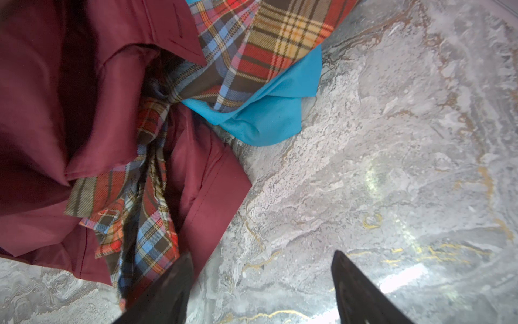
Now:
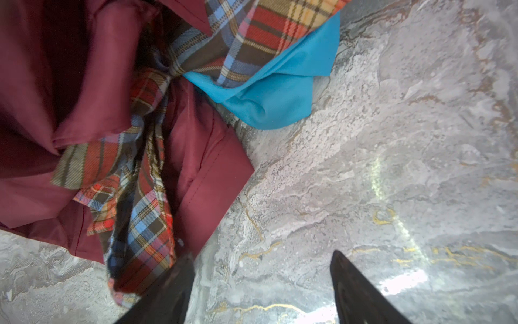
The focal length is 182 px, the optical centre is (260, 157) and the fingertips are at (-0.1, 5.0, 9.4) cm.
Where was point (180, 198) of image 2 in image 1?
[184, 216]
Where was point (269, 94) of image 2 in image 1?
[262, 116]
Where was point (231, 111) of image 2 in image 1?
[227, 131]
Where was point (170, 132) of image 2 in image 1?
[171, 154]
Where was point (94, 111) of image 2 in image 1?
[104, 147]
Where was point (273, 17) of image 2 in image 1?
[261, 52]
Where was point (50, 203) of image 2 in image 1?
[56, 230]
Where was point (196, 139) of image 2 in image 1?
[196, 160]
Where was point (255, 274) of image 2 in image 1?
[258, 283]
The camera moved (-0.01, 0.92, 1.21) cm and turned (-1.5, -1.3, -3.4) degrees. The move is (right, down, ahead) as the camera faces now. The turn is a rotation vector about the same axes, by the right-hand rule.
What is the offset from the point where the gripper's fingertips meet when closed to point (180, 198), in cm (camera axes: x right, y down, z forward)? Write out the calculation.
In image 1: (184, 216)
Lens distortion: small
With the camera's turn undone = (184, 216) rotated by (1.5, 1.3, 3.4) degrees = (186, 206)
Disparity in y = 206 - 198 = 8 px, too small to triangulate
Depth ~ 16.3 cm
Right of the camera ~ -7.1 cm
Down from the camera ~ 3.4 cm
From the fingertips = (right, down, depth) - fingertips = (-7.1, 3.4, 16.3) - (-0.1, 5.0, 9.4) = (-7.0, -1.6, 6.9) cm
Between the fingers? no
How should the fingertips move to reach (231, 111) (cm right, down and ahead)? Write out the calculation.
In image 1: (227, 131)
Lens distortion: small, but non-square pixels can throw off triangulation
Depth ~ 17.3 cm
Right of the camera ~ -2.7 cm
Down from the camera ~ -4.1 cm
From the fingertips = (right, down, depth) - fingertips = (-2.7, -4.1, 17.3) - (-0.1, 5.0, 9.4) = (-2.6, -9.1, 7.9) cm
Between the fingers? no
